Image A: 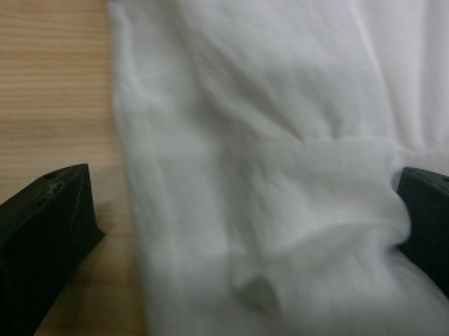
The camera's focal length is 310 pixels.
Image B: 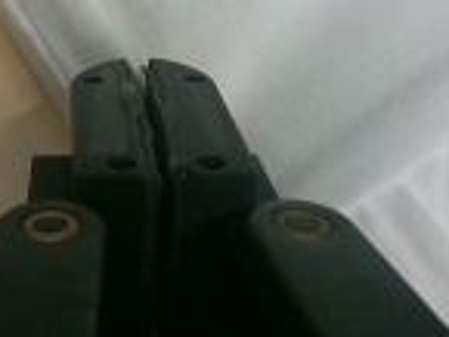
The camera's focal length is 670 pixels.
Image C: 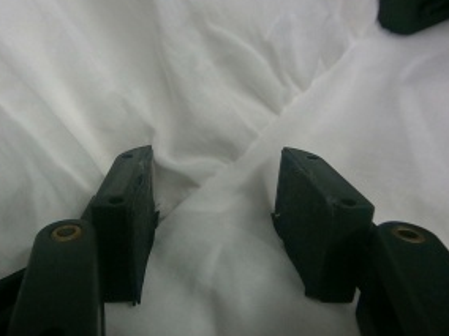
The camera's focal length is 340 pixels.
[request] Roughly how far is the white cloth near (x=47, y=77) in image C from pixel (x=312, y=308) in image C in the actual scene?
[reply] 4.4 inches
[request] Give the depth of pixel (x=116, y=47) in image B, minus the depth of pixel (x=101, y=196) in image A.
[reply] 0.9 inches
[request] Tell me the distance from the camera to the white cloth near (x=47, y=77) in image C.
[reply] 4.5 inches
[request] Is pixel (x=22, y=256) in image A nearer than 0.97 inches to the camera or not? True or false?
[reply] false
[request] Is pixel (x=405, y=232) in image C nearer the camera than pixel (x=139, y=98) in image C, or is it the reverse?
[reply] pixel (x=405, y=232) in image C
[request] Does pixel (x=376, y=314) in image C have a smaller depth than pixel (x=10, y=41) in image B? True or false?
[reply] true
